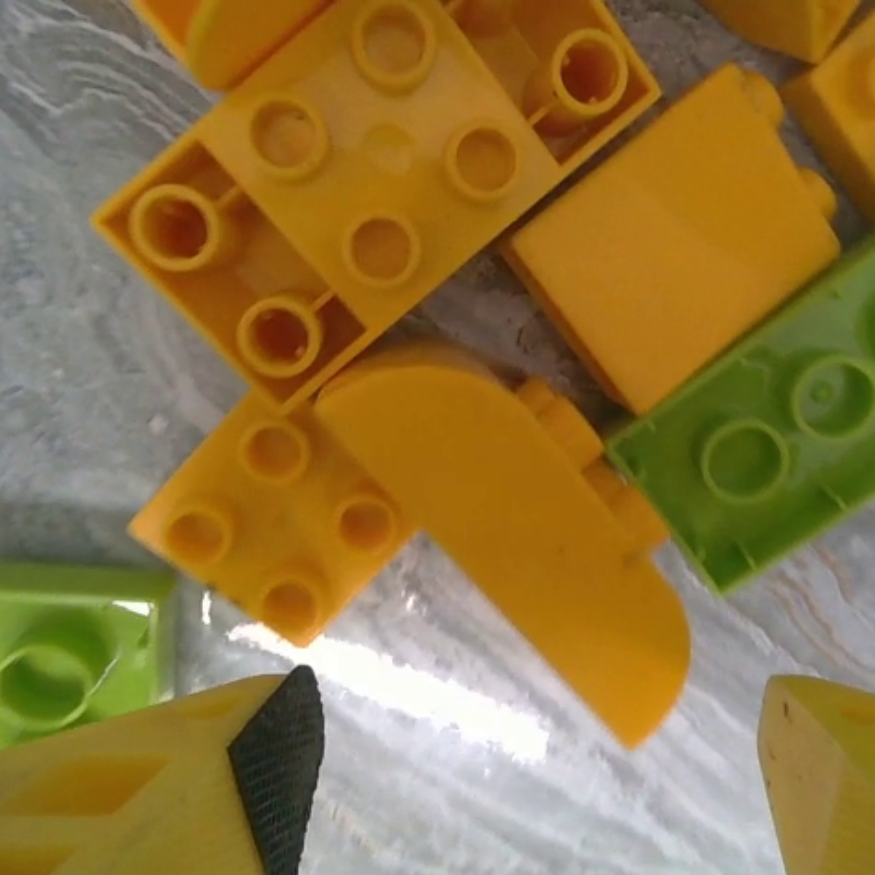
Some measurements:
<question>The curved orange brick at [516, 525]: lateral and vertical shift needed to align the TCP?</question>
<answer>Left 0.2 cm and up 2.5 cm</answer>
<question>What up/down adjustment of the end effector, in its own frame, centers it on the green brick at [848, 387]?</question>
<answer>Up 3.2 cm</answer>
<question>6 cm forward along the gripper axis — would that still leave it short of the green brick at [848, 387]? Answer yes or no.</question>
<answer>No</answer>
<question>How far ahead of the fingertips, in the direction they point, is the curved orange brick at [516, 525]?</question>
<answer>0.6 cm</answer>
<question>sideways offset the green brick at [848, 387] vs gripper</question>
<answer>Right 4.7 cm</answer>
